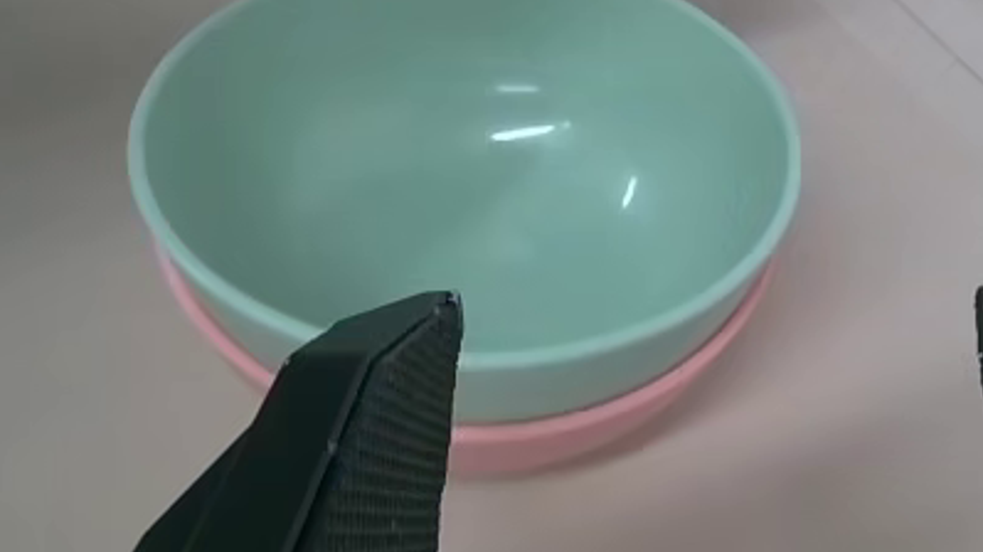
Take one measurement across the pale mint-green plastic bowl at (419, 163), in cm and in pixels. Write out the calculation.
Actual size ~ 13.9 cm
Opposite edges: (146, 88), (768, 260)
Apparent size = sqrt((768 - 146)**2 + (260 - 88)**2) = 645 px
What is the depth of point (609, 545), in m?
0.225
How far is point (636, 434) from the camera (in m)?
0.244
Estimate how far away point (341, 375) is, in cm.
7.5
